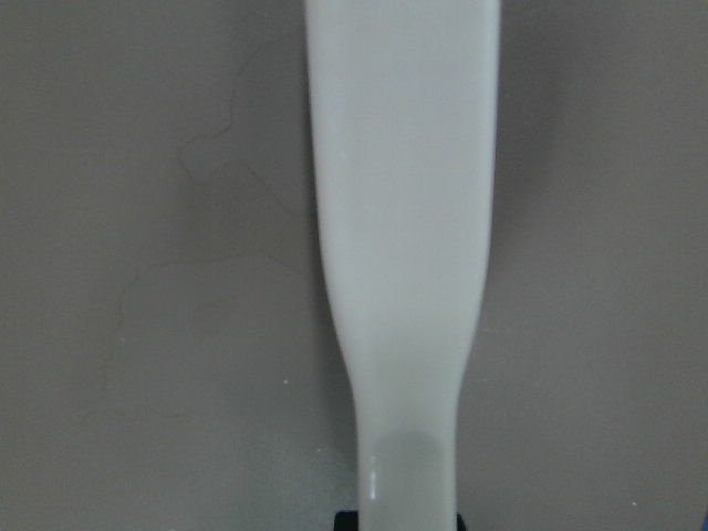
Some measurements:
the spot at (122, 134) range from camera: 7.8 inches
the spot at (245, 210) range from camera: 8.1 inches
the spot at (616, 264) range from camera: 8.3 inches
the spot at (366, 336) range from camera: 5.4 inches
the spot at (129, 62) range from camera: 7.4 inches
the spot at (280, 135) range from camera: 7.7 inches
